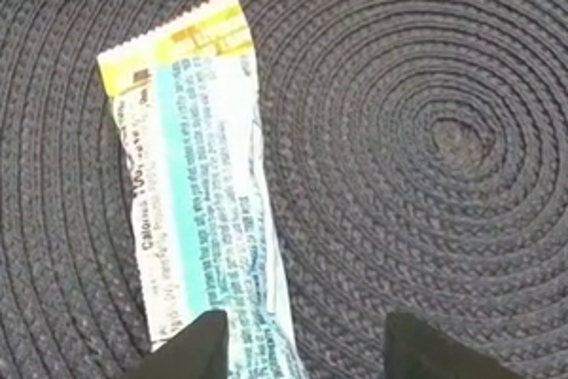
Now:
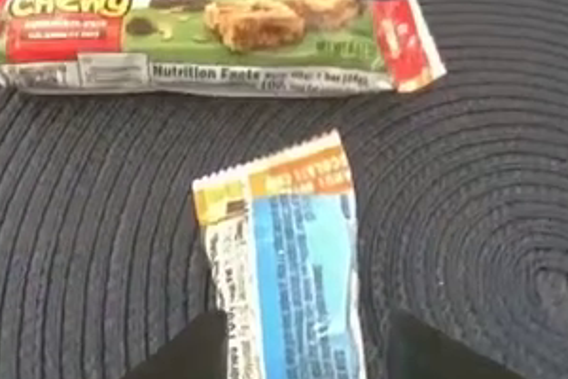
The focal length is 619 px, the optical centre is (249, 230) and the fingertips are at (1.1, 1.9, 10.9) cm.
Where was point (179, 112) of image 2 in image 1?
out of view
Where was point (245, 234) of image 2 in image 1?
[149, 97]
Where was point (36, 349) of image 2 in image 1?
out of view
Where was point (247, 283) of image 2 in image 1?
[153, 142]
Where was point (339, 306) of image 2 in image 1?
[243, 156]
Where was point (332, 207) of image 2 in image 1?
[233, 66]
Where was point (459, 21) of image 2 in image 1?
out of view
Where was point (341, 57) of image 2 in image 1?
out of view
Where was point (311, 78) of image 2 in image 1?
out of view
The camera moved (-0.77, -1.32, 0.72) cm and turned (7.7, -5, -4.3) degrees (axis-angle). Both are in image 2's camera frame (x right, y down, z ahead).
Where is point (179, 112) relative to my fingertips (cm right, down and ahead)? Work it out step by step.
Match in image 1: out of view, so can't triangulate
Estimated depth ≈ 17.6 cm
Right of the camera = (x − centre x) × depth ÷ focal length = (179 − 249) × 17.6 ÷ 619 = -2.0 cm
Down from the camera = (y − centre y) × depth ÷ focal length = (112 − 230) × 17.6 ÷ 619 = -3.4 cm
Offset = (right, down, depth) − fingertips = (-2.0, -3.4, 17.6) − (1.1, 1.9, 10.9) = (-3.1, -5.3, 6.7) cm
Is that point where the fingertips would close? no
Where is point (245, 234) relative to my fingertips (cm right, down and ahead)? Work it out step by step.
Match in image 1: (149, 97)
Lens distortion: small
With the camera's turn undone = (149, 97) rotated by (-7.7, 5, 4.3) degrees = (212, 178)
Parallax in y = 178 − 234 = -56 px
Pixels from centre = 178 − 230 = -52 px
Depth = (focal length × move down − pixels from centre × move ahead) ÷ parallax = (619 × (-1.32) − (-52) × 0.72) ÷ (-56) = (-817.08 − (-37.44)) ÷ (-56) = -779.64 ÷ (-56) = 13.9 cm
Right of the camera = (x − centre x) × depth ÷ focal length = (245 − 249) × 13.9 ÷ 619 = -0.1 cm
Down from the camera = (y − centre y) × depth ÷ focal length = (234 − 230) × 13.9 ÷ 619 = 0.1 cm
Offset = (right, down, depth) − fingertips = (-0.1, 0.1, 13.9) − (1.1, 1.9, 10.9) = (-1.2, -1.8, 3.0) cm
Is that point where the fingertips would close? no
